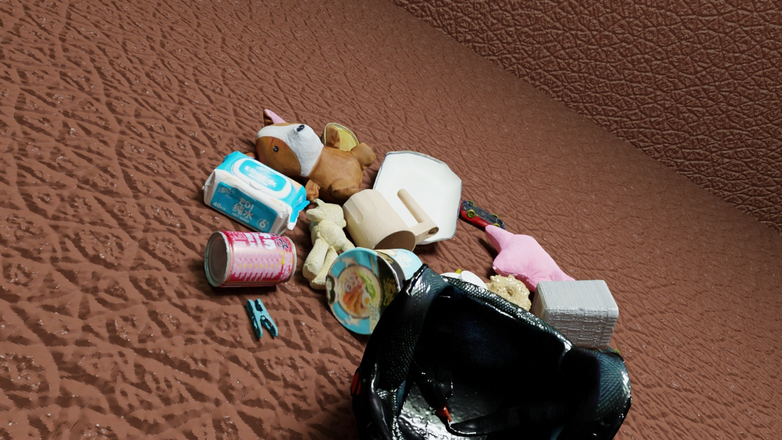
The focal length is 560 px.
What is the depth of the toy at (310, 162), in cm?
90.7
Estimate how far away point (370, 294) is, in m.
0.703
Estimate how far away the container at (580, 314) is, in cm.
93.7
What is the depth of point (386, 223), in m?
0.834
